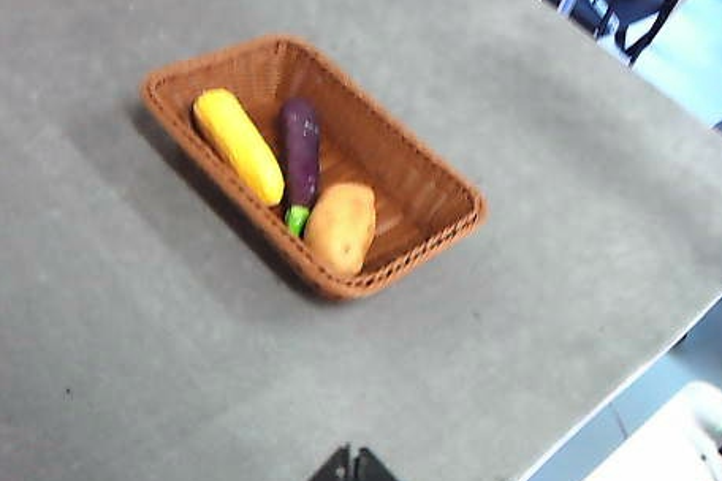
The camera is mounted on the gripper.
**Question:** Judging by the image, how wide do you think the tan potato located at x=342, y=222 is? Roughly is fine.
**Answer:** 0.06 metres

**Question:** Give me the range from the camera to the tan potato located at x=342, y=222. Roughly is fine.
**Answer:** 0.60 metres

